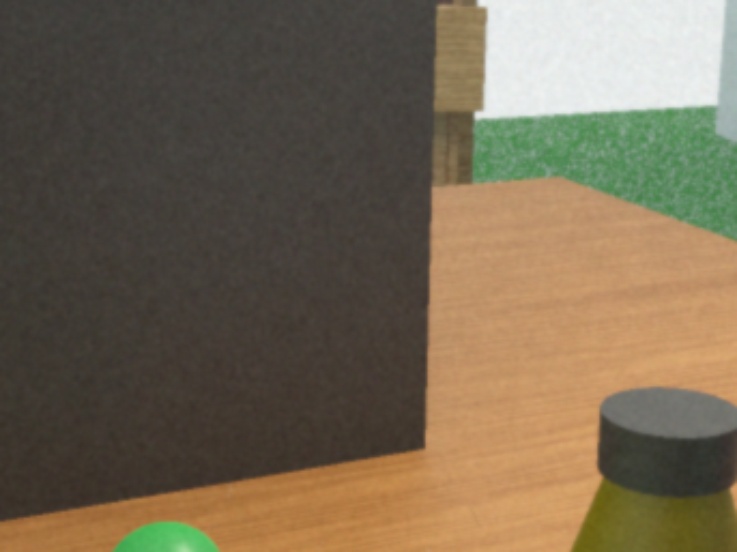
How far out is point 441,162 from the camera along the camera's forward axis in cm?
208.9

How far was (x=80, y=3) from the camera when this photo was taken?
1.794 feet

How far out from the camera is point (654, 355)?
0.783 m

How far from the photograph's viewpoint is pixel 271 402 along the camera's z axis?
0.619m

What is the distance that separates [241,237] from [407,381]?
101 mm

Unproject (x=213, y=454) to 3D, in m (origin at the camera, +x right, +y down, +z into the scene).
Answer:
(-0.062, 0.072, 0.614)

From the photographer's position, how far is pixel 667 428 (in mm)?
302

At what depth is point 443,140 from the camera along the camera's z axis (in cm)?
208.2

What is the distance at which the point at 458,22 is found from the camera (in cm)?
187.7

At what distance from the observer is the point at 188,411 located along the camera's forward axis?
0.604 m

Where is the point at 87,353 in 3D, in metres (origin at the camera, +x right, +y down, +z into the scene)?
(-0.106, 0.029, 0.581)

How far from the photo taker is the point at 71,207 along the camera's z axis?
1.851ft

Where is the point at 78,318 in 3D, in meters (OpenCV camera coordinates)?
(-0.108, 0.016, 0.576)
